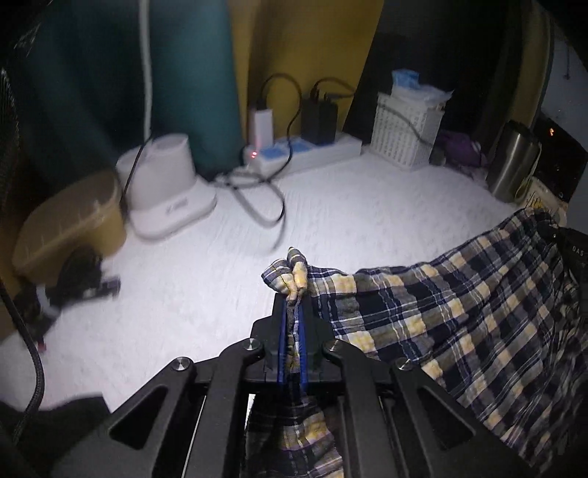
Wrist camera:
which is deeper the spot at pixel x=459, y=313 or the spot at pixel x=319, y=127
The spot at pixel x=319, y=127
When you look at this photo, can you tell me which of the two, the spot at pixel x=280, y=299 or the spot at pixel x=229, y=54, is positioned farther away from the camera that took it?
The spot at pixel x=229, y=54
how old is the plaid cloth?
Can't tell its age from a photo.
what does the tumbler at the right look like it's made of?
Metal, likely steel
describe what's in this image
A dark gripper holds a plaid cloth over a white table, with a power strip with plugged-in adapters, a basket, a tumbler, a white device and a tan container around it.
